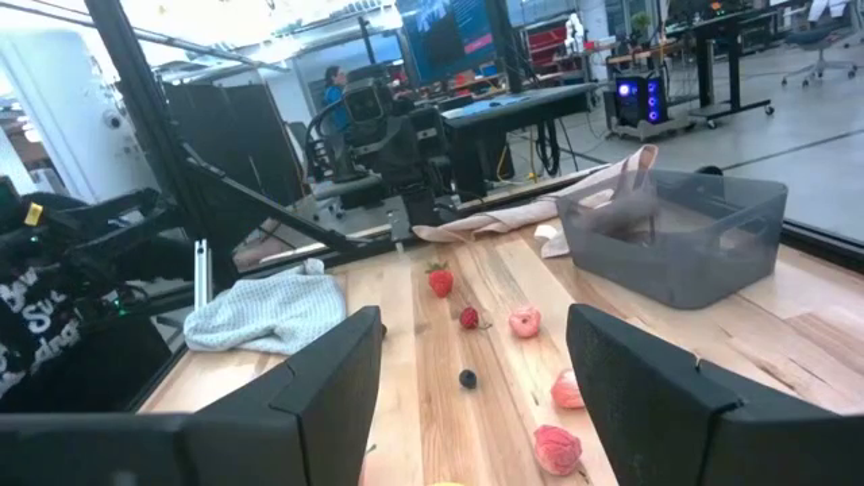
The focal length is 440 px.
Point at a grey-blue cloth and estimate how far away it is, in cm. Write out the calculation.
Location: (267, 316)
Opposite edges: (187, 341), (341, 294)
Size in pixels = sqrt((341 - 187)^2 + (341 - 294)^2) = 161 px
Actual size: about 20.5 cm
Distance from the camera = focal length * actual size / size in pixels = 440 * 20.5 / 161 = 56.0 cm
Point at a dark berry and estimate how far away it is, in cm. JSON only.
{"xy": [466, 377], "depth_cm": 37.7}
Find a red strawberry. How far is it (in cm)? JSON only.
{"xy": [439, 274], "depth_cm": 55.5}
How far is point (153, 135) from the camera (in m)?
0.667
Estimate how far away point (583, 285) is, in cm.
48.7
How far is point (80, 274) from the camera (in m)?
0.747
